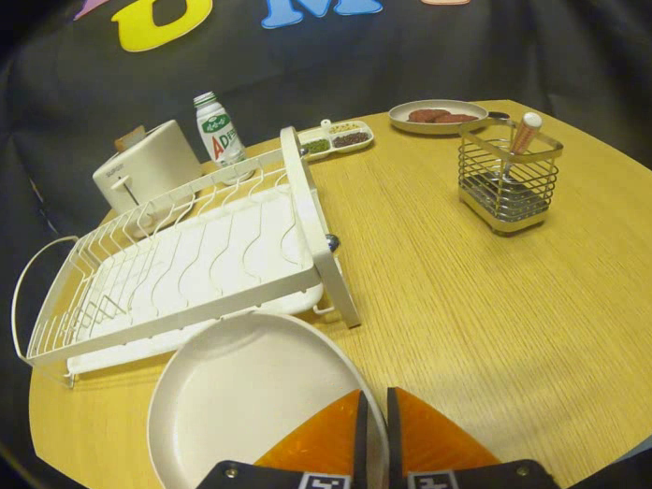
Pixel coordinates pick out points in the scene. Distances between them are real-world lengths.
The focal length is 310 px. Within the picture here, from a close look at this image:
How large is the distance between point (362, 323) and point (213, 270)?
18.4 cm

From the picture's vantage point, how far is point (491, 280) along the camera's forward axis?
0.227 metres

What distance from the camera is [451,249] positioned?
0.272 m

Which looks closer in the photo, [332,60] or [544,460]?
[544,460]

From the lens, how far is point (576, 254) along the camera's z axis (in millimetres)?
215

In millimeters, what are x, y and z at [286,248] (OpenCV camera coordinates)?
(-41, 4, 317)

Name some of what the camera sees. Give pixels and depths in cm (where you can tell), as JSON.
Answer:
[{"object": "plate", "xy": [241, 393], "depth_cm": 19.0}, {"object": "wire basket", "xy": [508, 177]}]

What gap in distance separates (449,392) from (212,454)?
175 mm

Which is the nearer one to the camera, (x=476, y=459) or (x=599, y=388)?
(x=476, y=459)

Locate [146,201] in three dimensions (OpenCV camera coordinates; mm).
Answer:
(-285, -83, 419)

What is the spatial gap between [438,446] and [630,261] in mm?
281

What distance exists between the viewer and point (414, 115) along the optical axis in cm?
57.3

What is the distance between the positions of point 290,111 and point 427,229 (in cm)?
68.6

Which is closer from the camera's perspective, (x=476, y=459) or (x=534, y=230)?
(x=476, y=459)

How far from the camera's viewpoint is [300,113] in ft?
2.666

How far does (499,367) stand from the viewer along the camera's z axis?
16.4 centimetres

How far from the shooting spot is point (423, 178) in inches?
15.59

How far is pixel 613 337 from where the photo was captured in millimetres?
141
